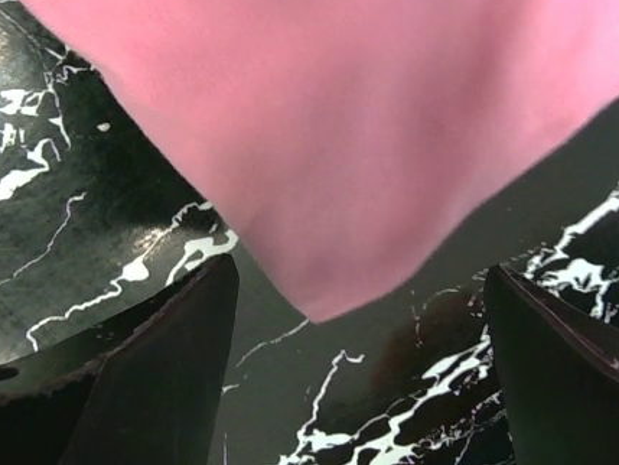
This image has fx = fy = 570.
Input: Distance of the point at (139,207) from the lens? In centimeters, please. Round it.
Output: 15 cm
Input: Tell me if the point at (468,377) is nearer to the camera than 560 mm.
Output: yep
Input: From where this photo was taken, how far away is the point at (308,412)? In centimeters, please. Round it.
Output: 22 cm
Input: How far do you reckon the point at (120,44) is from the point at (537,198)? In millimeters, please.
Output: 143 mm
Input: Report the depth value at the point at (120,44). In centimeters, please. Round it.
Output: 11 cm
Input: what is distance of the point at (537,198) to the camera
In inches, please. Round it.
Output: 8 in
